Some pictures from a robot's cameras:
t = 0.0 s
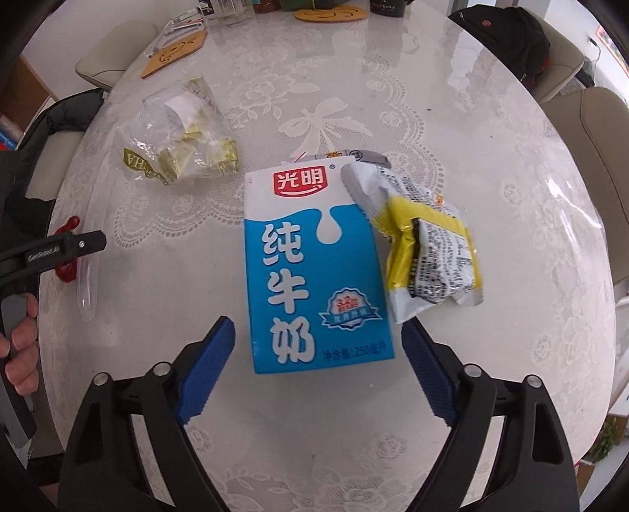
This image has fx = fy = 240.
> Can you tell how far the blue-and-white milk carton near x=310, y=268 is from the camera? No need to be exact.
11 centimetres
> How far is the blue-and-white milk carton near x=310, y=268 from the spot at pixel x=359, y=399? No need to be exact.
9 centimetres
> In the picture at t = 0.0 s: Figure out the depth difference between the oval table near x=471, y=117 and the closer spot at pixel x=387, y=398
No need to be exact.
6 centimetres
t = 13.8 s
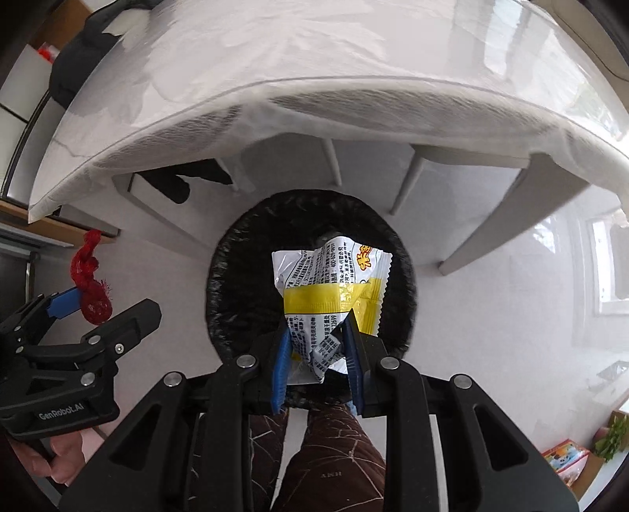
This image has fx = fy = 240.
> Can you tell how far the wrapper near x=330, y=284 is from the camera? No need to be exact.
10 centimetres
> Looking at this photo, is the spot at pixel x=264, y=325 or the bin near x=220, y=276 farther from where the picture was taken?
the spot at pixel x=264, y=325
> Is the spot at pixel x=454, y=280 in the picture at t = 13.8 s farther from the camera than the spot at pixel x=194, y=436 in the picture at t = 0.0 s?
yes
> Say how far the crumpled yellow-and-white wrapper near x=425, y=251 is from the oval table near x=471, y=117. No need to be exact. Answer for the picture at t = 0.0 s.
20 centimetres
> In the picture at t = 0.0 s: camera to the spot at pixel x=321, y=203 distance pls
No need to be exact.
12 centimetres
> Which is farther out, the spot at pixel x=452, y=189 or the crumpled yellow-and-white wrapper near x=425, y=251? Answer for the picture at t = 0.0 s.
the spot at pixel x=452, y=189
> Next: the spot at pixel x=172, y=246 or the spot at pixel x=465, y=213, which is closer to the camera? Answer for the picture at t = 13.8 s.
the spot at pixel x=172, y=246
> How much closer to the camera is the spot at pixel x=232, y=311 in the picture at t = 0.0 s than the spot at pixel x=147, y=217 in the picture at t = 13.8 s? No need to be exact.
24 centimetres
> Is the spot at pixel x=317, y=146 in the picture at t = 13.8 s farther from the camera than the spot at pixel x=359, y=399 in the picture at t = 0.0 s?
yes
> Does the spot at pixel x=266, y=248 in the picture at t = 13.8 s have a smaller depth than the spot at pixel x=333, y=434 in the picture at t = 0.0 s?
no
